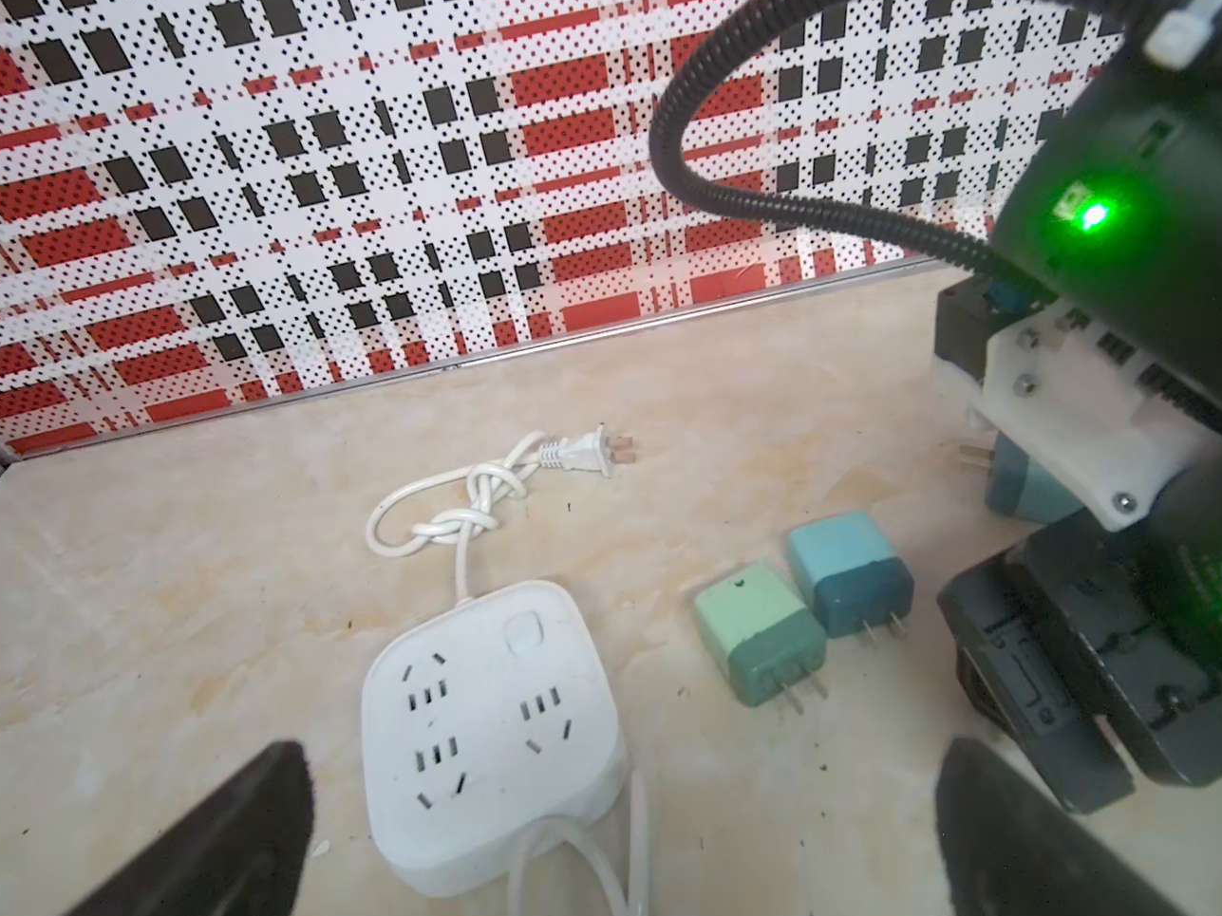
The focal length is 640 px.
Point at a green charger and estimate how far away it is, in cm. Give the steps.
Pixel: (763, 637)
Edges: (720, 670), (811, 614)
Apparent span = √((811 − 720)² + (670 − 614)²) = 107 px
Actual span ≈ 4.4 cm
Distance = focal length × actual span / apparent span = 640 × 4.4 / 107 = 26.3 cm
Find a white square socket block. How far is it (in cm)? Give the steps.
Pixel: (491, 723)
Edges: (367, 792), (608, 682)
Apparent span = √((608 − 367)² + (792 − 682)²) = 265 px
Actual span ≈ 9.7 cm
Distance = focal length × actual span / apparent span = 640 × 9.7 / 265 = 23.4 cm
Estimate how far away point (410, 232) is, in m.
0.505
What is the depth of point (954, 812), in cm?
9.0
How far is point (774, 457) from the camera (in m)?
0.381
